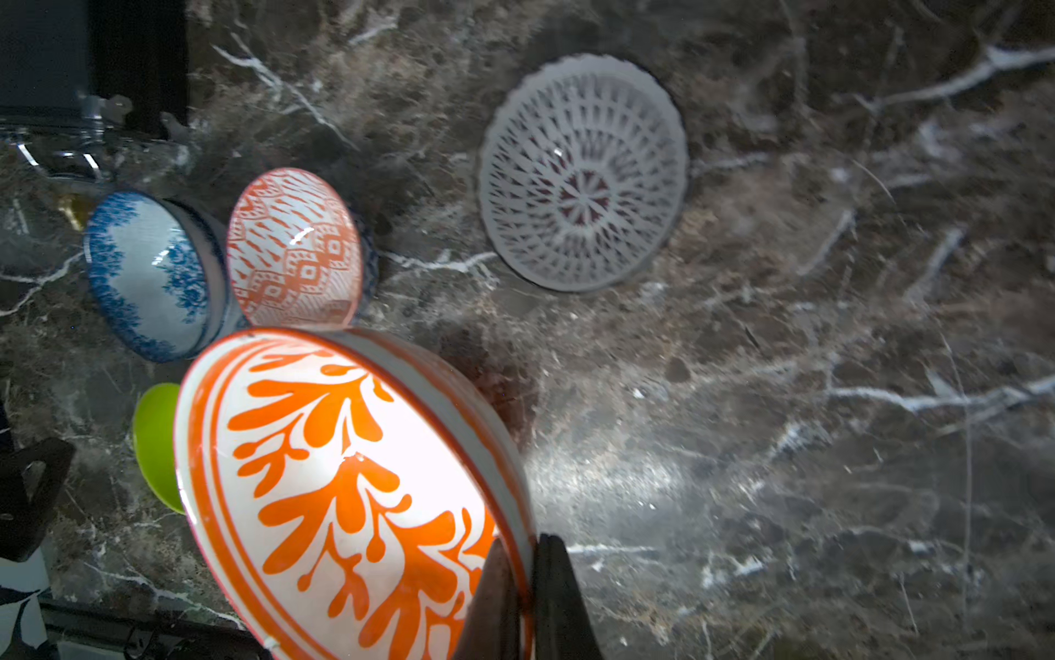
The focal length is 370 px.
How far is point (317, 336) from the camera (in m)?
0.08
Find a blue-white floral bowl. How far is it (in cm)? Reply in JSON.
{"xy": [148, 269], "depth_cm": 31.1}
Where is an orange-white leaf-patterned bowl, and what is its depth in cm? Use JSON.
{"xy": [353, 484], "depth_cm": 14.4}
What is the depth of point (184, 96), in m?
0.33
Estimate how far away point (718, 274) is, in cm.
24.1
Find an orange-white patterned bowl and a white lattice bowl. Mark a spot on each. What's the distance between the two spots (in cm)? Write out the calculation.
Orange-white patterned bowl: pixel (298, 271), depth ≈ 29.2 cm
White lattice bowl: pixel (584, 154), depth ≈ 23.8 cm
Offset across the image ≈ 22.4 cm
Depth offset = 29.2 − 23.8 = 5.4 cm
Total distance = √(offset across the image² + depth offset²) = √(22.4² + 5.4²) = 23.0 cm
